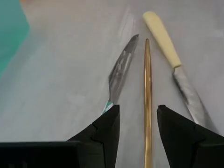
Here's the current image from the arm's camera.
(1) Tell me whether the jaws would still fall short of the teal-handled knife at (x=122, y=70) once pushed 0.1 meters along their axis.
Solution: No.
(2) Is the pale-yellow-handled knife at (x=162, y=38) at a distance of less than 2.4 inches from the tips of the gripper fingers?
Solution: No.
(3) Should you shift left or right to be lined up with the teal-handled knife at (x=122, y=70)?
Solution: Left.
